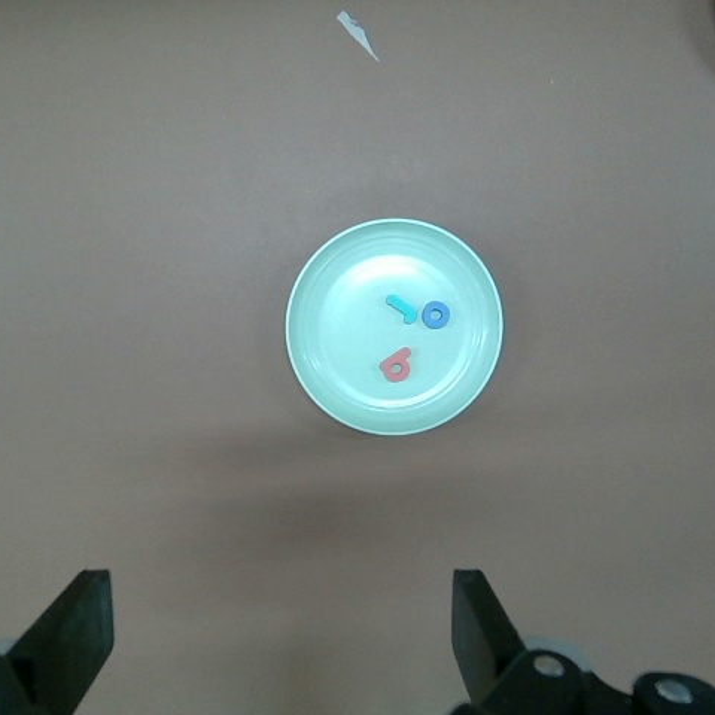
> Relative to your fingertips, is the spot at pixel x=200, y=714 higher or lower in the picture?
Lower.
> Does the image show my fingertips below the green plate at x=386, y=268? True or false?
True.
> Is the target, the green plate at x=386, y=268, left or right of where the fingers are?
Right.
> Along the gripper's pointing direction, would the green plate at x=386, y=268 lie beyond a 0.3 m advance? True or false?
True.
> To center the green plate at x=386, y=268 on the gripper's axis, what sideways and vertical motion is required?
Right: 0.071 m, up: 0.117 m.
